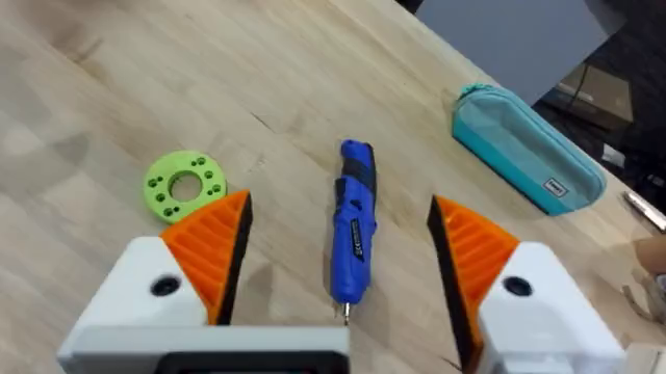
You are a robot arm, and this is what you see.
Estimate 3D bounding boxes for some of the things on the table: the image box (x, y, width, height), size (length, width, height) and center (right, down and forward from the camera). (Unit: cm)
blue electric screwdriver: [331, 139, 46, 186]; [20.0, 4.6, 4.5]; [2.0, 4.6, 43.8] cm

